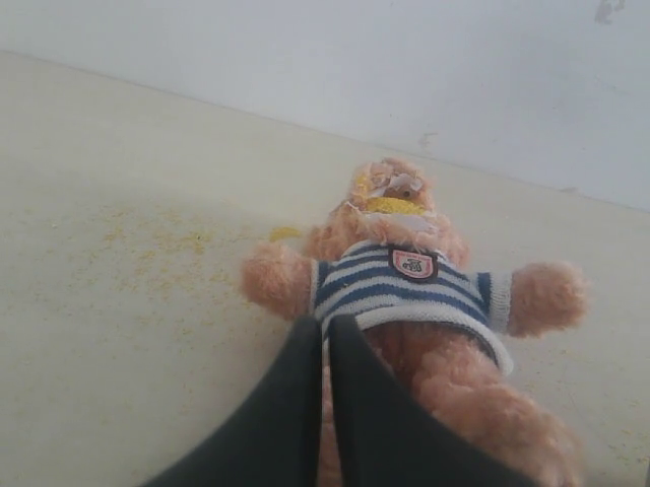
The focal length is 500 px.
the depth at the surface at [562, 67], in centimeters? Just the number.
61.7

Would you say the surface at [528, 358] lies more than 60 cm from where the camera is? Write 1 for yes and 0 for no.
0

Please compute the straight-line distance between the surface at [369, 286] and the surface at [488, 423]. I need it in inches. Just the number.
4.6

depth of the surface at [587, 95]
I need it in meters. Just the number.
0.635

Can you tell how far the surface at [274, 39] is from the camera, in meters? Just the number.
0.618

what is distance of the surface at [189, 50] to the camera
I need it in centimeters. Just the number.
63.3

